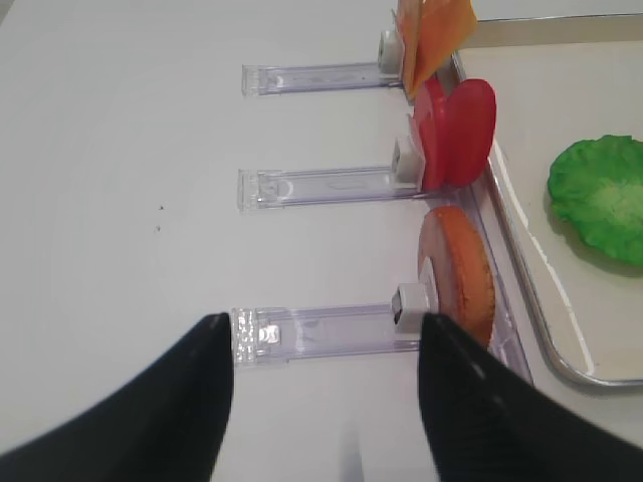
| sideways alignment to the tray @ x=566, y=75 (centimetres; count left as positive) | -23.3 |
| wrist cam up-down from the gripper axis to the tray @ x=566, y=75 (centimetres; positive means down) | -2.5 |
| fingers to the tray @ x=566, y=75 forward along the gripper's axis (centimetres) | 38.0 |
